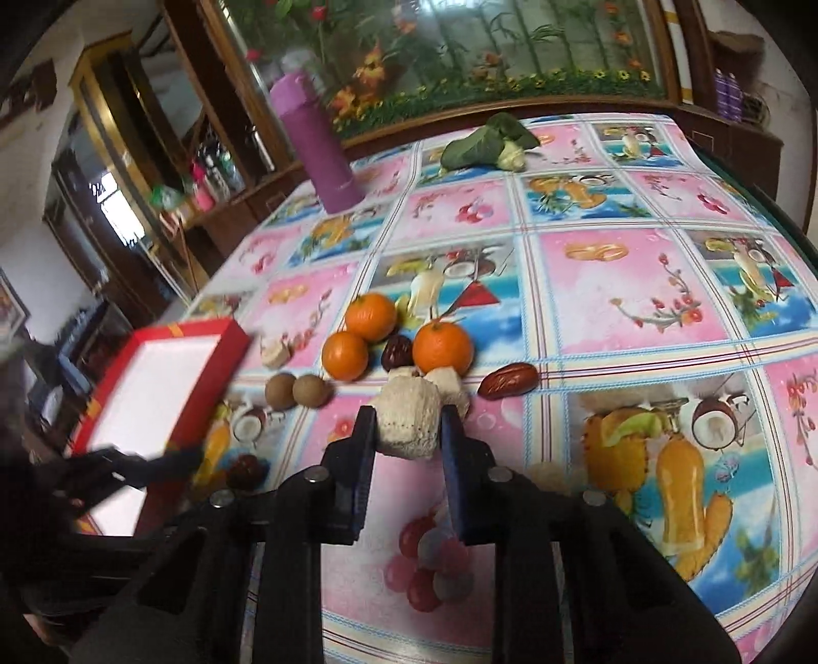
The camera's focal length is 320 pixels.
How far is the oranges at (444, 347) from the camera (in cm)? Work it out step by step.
Physical size ≈ 3.3 cm
Edge pixels: (412, 345), (474, 350)
Size in the image = √((474 - 412)² + (350 - 345)²) = 62 px
Distance from the camera = focal length · physical size / size in the image = 320 · 3.3 / 62 = 17.0 cm
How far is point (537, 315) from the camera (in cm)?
18.6
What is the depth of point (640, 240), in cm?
19.8
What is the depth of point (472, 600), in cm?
9.3
